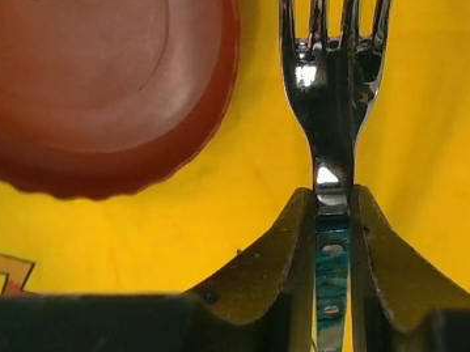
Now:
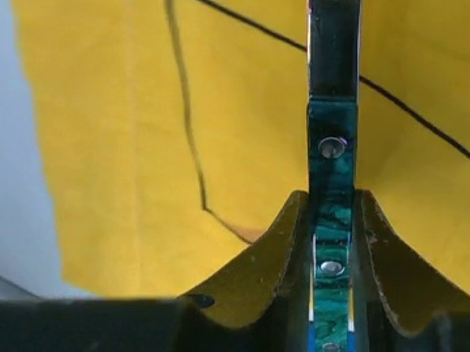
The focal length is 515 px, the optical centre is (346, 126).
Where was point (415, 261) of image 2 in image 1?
on the gripper
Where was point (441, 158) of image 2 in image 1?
out of view
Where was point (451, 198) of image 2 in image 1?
out of view
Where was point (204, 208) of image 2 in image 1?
out of view
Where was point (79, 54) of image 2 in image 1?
out of view
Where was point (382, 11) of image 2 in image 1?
out of view
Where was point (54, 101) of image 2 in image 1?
out of view
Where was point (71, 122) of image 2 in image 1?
out of view
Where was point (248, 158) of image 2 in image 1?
out of view
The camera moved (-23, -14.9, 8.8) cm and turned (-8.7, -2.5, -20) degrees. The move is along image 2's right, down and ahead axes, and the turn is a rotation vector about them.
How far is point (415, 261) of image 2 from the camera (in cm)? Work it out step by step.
Match in image 1: it moves with the camera, so can't triangulate
Depth by eye: about 9.2 cm
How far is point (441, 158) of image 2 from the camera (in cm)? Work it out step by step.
Match in image 1: out of view, so can't triangulate
Depth by eye: about 13.8 cm
